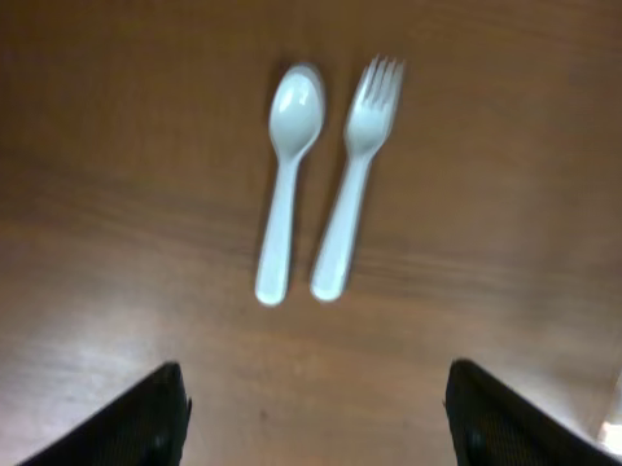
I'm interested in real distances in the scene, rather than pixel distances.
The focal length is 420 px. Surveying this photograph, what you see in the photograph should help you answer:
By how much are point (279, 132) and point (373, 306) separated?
5.52 inches

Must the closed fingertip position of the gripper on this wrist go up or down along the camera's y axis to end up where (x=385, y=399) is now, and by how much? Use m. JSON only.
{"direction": "down", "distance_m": 0.095}

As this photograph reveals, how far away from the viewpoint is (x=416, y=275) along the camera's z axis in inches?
11.78

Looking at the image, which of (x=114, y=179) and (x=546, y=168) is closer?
(x=546, y=168)

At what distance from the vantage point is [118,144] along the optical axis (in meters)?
0.30

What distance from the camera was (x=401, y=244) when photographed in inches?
11.63

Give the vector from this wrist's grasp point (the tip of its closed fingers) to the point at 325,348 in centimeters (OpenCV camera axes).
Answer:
(1.0, 5.4, 22.4)

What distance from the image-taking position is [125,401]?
0.07 metres

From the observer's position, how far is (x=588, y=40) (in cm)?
25.5

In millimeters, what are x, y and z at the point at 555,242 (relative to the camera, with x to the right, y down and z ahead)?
(168, 7, 284)

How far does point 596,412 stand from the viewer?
1.008 feet

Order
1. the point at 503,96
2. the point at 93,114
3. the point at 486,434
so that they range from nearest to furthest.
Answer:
the point at 486,434 < the point at 503,96 < the point at 93,114

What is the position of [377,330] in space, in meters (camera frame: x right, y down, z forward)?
(0.050, 0.073, 0.312)

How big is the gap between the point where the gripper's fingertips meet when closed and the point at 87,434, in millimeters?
47

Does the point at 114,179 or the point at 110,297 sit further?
the point at 110,297

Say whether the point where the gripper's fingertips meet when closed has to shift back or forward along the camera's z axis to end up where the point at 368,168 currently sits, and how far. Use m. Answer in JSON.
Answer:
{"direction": "forward", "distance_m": 0.191}

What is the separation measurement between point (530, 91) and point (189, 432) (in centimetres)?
36.2

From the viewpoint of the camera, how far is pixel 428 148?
279 mm

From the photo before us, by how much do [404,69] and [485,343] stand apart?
0.20 metres

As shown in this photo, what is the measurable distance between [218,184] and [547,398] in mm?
291

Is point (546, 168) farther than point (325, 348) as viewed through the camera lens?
No

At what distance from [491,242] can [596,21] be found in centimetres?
15.1

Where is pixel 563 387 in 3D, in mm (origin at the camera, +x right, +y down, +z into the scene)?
(188, 115, 306)

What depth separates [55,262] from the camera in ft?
1.08

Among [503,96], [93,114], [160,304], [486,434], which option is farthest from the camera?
[160,304]

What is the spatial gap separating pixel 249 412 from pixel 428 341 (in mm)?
154

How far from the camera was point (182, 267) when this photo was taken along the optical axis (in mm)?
317
